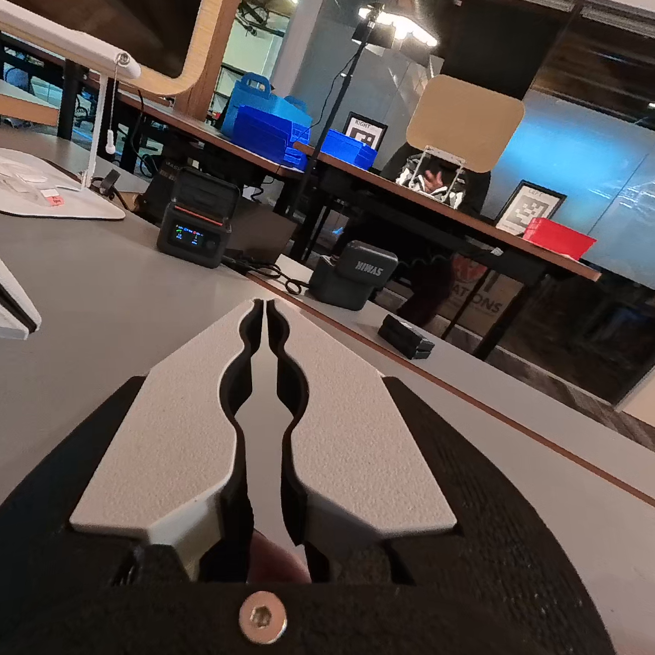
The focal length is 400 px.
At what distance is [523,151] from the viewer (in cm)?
351.8

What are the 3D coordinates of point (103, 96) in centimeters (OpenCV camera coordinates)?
(-26.1, -26.4, 43.3)

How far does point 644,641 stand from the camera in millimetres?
256

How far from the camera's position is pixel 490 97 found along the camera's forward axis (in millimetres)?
1466

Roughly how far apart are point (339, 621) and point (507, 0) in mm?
4286

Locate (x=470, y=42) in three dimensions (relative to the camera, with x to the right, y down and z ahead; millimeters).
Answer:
(424, -898, 1395)

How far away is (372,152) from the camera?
2103 millimetres

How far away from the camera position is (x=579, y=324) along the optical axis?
372.9 cm

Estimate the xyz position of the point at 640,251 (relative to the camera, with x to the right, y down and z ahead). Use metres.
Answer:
(2.268, -0.559, 3.484)

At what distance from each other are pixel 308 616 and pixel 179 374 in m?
0.059

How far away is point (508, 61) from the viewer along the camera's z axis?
1390 millimetres

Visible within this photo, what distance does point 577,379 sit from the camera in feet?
12.567

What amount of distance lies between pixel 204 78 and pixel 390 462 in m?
3.155

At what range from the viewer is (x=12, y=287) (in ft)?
0.419

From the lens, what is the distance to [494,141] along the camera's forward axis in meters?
1.514
